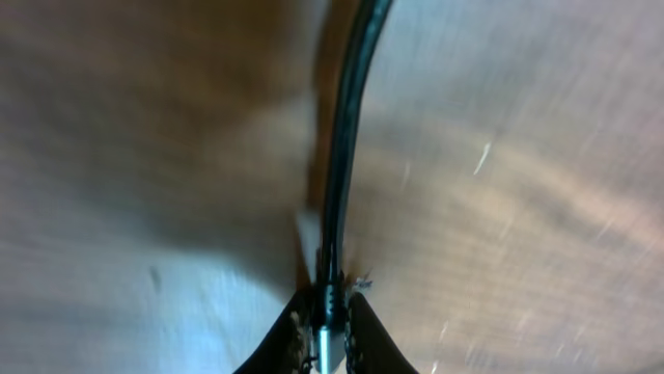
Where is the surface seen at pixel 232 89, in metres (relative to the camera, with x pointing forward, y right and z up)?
(0.065, -0.020, 0.019)

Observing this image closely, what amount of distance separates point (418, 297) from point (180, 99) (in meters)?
0.086

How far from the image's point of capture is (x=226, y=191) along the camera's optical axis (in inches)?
2.98

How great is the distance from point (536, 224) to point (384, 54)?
69mm

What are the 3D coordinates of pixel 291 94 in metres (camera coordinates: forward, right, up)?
(0.068, -0.008, 0.019)

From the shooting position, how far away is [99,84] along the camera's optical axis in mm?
61

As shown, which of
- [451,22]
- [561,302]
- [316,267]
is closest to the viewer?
[451,22]

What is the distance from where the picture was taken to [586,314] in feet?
0.411

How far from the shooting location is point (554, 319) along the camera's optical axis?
12.4 cm

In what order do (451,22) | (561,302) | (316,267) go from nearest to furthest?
1. (451,22)
2. (316,267)
3. (561,302)

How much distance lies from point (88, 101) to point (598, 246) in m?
0.143

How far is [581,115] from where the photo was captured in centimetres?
8.2

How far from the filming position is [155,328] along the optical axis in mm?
92

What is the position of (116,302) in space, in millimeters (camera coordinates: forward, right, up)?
(86, -56, -29)

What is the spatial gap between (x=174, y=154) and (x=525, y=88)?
0.078 metres

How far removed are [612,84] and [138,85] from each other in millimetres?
104

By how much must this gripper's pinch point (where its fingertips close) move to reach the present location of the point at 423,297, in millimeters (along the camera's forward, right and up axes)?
(10, 29, 0)

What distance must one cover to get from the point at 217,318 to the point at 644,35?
125mm

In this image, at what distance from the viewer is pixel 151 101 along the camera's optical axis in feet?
0.209

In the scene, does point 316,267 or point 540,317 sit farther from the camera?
point 540,317

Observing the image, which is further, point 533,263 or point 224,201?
point 533,263

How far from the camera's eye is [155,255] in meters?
0.080

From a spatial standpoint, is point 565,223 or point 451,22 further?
point 565,223

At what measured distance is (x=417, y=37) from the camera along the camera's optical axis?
0.218 ft

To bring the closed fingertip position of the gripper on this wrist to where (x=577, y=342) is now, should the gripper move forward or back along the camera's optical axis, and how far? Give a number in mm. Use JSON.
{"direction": "forward", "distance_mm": 39}

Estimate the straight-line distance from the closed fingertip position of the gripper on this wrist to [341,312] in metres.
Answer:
0.004

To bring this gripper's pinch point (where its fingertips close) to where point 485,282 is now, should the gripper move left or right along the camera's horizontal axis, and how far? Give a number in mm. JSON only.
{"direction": "right", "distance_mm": 49}
